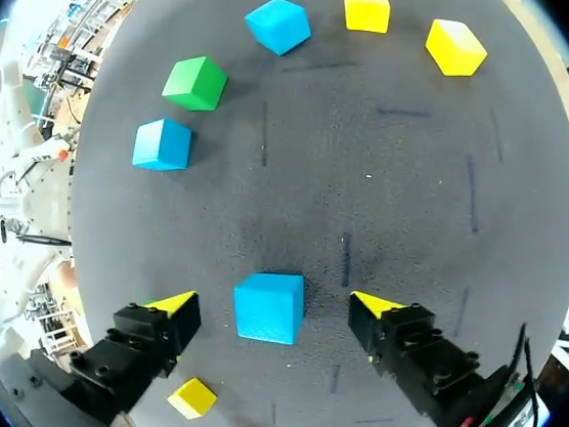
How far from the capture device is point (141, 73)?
0.554ft

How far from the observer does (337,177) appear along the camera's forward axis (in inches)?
4.54

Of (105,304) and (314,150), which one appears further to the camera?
(105,304)

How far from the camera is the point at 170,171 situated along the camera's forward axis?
14.8 cm

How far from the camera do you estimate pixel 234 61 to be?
133 mm

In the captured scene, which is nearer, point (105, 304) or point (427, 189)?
point (427, 189)

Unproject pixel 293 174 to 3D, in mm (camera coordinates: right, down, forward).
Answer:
(5, -22, 122)

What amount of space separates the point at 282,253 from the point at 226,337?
3.14 inches

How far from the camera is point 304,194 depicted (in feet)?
0.395

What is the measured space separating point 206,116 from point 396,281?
165mm

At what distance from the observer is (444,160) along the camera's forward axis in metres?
0.097

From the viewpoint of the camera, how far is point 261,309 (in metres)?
0.095

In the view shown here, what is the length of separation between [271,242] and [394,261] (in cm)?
7.1

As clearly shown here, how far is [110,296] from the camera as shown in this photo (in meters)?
0.184

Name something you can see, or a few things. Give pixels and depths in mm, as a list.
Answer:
- solid blue cube (269, 308): 94 mm

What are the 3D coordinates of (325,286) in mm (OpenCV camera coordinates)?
(24, 41, 117)

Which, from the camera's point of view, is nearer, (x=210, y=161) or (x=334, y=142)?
(x=334, y=142)

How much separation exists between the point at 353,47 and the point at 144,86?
20.3cm
